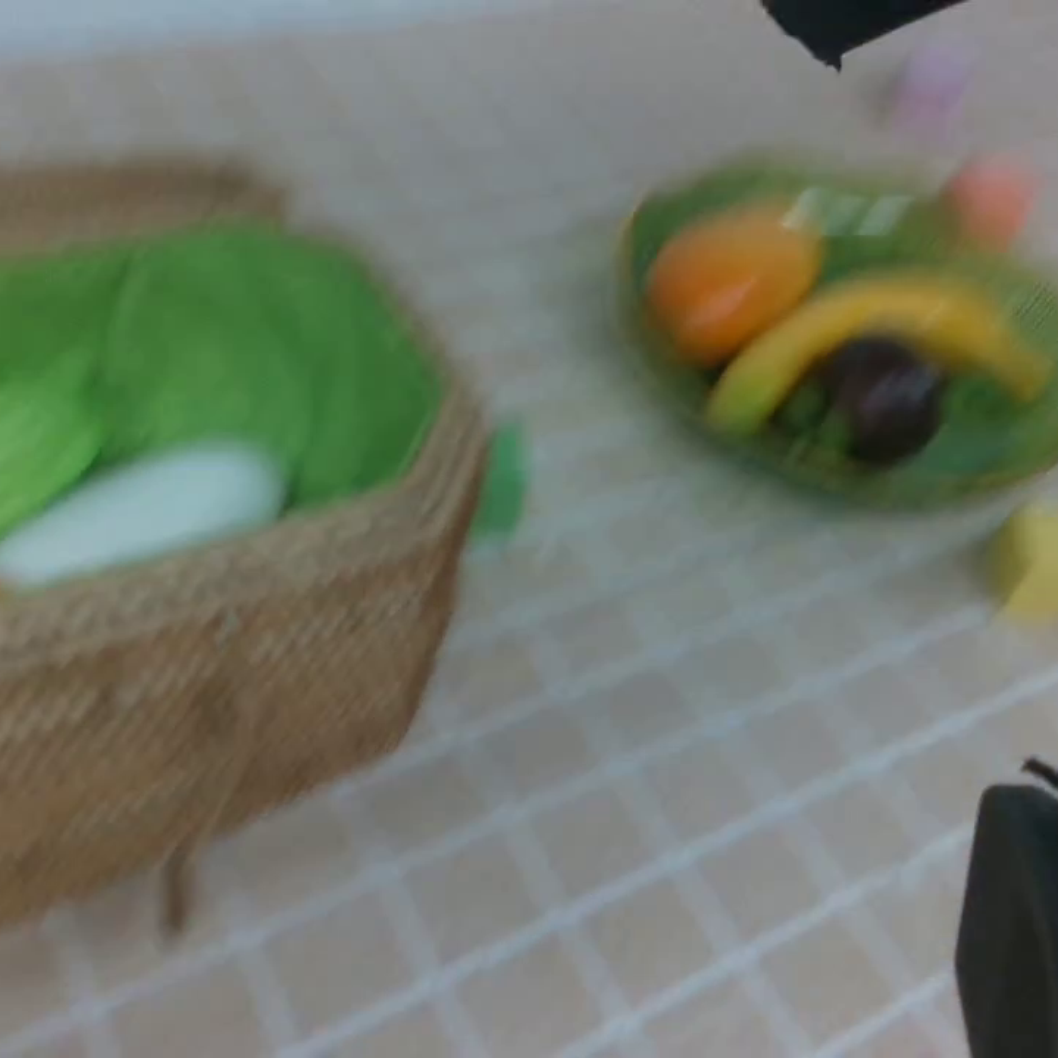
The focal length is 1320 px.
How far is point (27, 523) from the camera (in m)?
0.459
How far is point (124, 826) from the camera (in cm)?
39.8
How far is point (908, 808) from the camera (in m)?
0.524
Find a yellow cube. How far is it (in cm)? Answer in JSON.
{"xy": [1051, 541], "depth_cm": 57.9}
